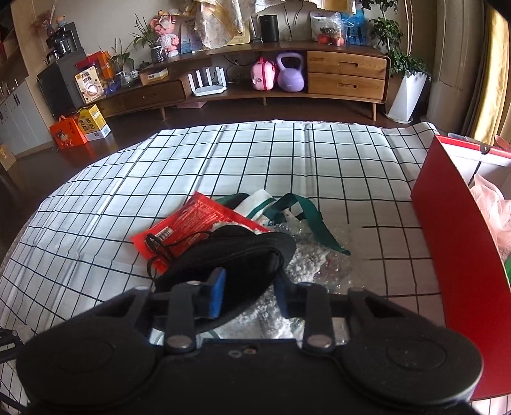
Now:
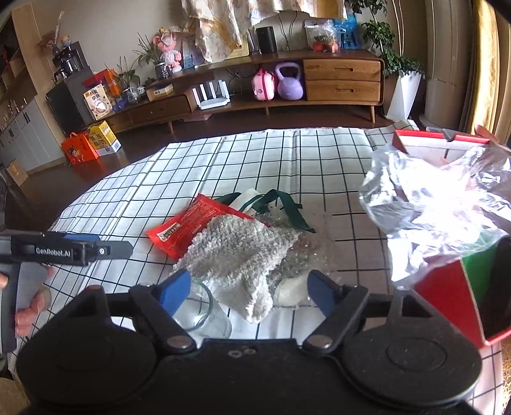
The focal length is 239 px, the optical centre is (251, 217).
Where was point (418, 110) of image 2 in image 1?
[420, 111]
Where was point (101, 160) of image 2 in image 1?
[89, 145]
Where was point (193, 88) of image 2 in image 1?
[189, 74]
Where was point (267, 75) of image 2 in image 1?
[267, 64]
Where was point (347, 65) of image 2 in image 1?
[352, 60]
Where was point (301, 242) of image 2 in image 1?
[329, 265]
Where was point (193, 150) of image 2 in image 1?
[189, 138]
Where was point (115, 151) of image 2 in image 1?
[104, 136]
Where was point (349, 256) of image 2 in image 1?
[379, 280]
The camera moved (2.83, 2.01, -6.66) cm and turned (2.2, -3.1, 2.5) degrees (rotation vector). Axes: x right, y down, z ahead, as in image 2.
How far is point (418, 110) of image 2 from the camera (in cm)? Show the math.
Same point in image 1: (420, 111)
Lens distortion: too large to triangulate
Depth by eye ≈ 136.1 cm
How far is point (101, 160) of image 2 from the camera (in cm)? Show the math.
Same point in image 1: (89, 145)
Lens distortion: too large to triangulate
Depth by eye ≈ 189.9 cm
